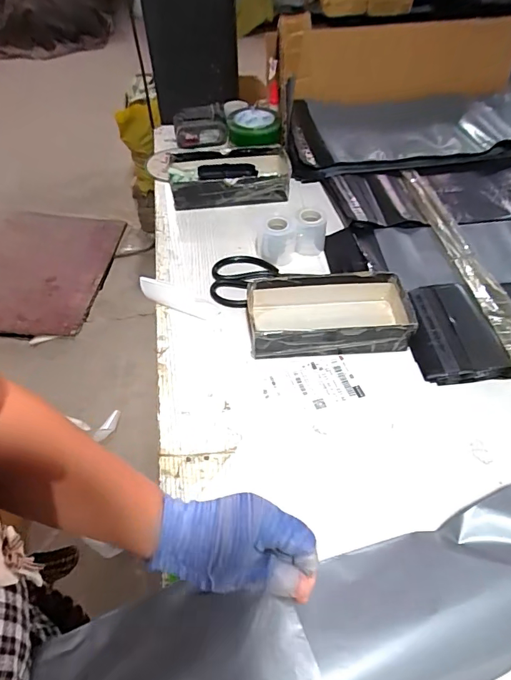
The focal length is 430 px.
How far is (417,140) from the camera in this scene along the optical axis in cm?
93.6

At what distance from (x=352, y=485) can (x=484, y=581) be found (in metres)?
0.15

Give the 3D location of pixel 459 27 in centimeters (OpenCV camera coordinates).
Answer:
(50.4, -77.2, 107.1)

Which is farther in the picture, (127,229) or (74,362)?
(127,229)

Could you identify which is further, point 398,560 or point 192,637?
point 398,560

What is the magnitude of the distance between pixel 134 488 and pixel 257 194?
0.61 metres

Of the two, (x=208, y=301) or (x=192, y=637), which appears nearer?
(x=192, y=637)

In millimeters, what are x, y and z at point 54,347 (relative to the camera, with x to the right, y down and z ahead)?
(-742, 26, 1598)

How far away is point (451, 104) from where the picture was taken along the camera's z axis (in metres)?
1.04

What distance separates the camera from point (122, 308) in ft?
5.84

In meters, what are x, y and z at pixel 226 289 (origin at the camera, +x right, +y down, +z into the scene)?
(-0.045, -0.078, 0.674)

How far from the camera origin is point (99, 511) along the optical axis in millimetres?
335

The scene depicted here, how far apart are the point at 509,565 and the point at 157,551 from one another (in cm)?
29.9

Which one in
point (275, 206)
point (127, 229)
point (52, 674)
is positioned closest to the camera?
point (52, 674)

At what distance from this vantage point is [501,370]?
0.56m

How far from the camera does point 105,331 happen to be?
169.3cm

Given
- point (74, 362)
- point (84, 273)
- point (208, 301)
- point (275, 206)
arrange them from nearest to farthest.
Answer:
point (208, 301)
point (275, 206)
point (74, 362)
point (84, 273)

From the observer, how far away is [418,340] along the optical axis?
0.60 meters

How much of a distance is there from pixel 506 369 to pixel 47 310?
1648 millimetres

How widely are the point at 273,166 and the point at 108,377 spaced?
3.122 feet

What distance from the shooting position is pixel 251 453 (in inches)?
19.93

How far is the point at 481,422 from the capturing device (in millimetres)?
527

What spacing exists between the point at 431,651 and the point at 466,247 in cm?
60.0
